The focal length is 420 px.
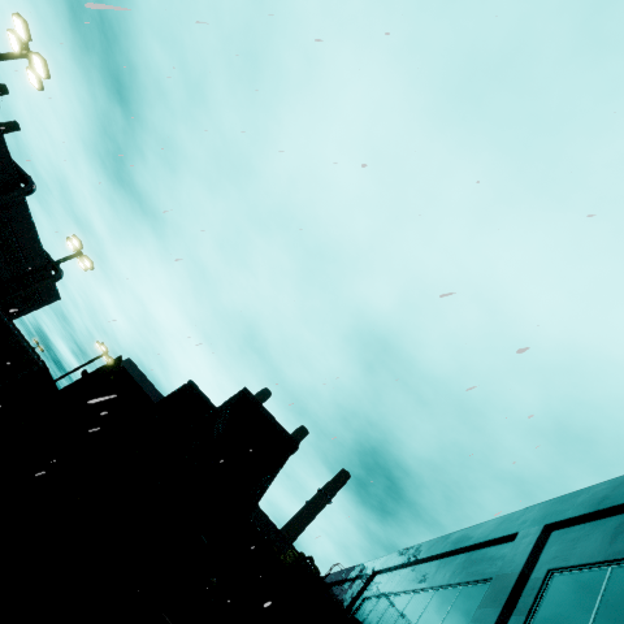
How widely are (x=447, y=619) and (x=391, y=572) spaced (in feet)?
22.4

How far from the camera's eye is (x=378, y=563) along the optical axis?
18.4 m

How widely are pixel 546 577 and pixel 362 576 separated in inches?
519

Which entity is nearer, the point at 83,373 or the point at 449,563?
the point at 83,373

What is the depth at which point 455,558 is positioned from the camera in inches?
509

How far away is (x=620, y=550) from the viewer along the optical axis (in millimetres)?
7548

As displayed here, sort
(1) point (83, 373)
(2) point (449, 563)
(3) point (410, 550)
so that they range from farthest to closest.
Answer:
(3) point (410, 550), (2) point (449, 563), (1) point (83, 373)

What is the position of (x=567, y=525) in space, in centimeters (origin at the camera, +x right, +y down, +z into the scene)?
(597, 507, 949)

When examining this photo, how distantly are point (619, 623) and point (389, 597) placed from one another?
35.0 ft

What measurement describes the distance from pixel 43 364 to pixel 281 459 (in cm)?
762

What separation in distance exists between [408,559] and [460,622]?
6.04 m

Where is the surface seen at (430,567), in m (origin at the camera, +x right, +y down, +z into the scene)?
(4.14, 9.03, 13.89)

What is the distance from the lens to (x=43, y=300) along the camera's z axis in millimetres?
57425

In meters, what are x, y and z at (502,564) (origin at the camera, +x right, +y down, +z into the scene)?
(4.71, 6.34, 9.91)

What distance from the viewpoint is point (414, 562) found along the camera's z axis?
49.8ft

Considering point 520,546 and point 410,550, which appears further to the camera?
point 410,550

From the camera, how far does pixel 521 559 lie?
943cm

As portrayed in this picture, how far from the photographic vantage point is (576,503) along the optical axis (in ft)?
31.5

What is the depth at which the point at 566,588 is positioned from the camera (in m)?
8.02

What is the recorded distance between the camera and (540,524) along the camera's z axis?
398 inches

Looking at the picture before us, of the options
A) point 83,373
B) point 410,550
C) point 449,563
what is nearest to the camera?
point 83,373

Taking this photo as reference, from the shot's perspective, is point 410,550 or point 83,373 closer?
point 83,373

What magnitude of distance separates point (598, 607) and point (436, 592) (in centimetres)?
656
